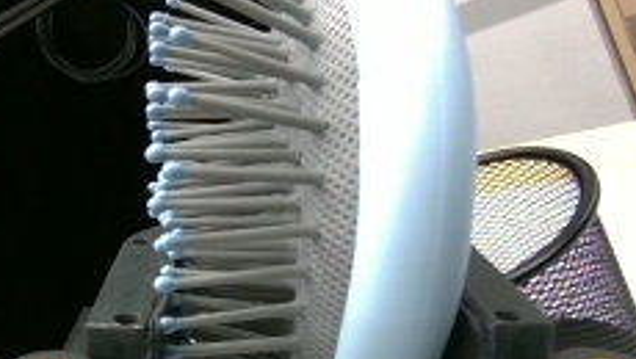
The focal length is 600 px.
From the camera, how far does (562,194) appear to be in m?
0.23

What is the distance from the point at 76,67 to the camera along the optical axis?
1.41 meters

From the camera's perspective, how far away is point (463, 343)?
8.2 centimetres

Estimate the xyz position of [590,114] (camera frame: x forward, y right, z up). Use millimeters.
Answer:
(1471, 609, 143)

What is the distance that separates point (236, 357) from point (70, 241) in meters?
1.41

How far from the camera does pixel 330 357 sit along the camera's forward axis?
76mm

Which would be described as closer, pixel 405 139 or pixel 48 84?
pixel 405 139

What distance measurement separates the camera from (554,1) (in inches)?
53.76

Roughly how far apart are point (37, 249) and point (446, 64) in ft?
4.62

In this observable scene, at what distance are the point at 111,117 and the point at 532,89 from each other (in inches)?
39.51

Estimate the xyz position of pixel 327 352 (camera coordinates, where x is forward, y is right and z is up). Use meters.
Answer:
(0.076, 0.001, -0.022)

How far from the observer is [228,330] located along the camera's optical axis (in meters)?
0.08

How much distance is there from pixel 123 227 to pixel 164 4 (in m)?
0.57

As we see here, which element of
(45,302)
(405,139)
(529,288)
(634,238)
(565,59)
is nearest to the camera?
(405,139)

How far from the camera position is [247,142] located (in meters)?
0.09

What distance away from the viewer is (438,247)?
0.07 m

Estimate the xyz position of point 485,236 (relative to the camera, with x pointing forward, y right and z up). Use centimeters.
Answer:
(25.8, 6.8, -2.4)

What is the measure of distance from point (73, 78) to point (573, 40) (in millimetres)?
1128

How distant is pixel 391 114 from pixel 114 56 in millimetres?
1540

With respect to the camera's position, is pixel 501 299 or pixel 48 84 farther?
pixel 48 84

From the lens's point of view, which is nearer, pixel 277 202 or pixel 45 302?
pixel 277 202

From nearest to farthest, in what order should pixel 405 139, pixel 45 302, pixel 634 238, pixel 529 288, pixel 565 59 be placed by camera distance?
pixel 405 139 → pixel 529 288 → pixel 634 238 → pixel 45 302 → pixel 565 59

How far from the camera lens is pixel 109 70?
4.786 ft
